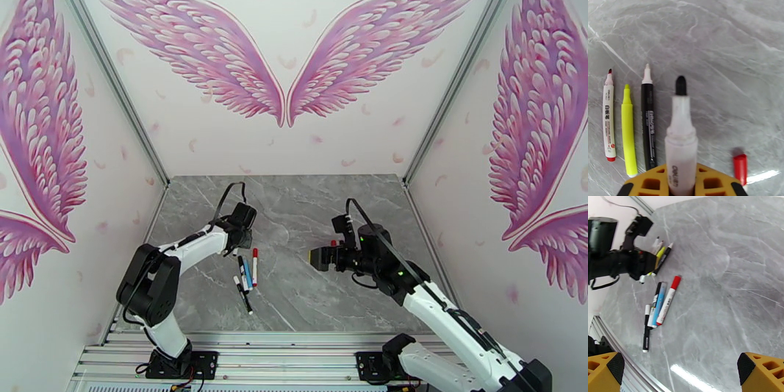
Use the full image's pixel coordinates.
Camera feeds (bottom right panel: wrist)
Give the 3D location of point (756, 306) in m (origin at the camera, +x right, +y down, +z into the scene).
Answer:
(0.148, 0.026, 0.255)

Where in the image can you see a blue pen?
(660, 304)

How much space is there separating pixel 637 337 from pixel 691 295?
22.3cm

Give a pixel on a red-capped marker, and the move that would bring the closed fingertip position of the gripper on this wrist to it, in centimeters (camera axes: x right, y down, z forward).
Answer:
(668, 299), offset (-4.5, -3.6, 28.0)

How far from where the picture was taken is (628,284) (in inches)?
20.89

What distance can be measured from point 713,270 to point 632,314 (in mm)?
311

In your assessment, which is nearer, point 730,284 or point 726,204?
point 730,284

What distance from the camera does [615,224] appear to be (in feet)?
0.629

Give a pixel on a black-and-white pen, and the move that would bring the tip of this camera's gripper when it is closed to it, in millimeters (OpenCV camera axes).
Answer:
(646, 331), offset (-111, 58, 281)

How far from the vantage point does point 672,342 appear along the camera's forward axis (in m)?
0.329

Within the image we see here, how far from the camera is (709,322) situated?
0.984 feet

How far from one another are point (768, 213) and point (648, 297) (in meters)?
0.484

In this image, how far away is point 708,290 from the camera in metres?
0.330

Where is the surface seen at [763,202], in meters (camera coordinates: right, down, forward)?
(0.278, -0.320, 0.322)

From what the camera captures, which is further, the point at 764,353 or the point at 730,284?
the point at 730,284

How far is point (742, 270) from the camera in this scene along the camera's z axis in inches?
11.78

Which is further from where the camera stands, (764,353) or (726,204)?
(726,204)

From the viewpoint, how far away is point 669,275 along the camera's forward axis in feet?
1.377

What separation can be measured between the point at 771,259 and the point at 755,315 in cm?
14.2

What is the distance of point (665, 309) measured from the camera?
0.366 meters
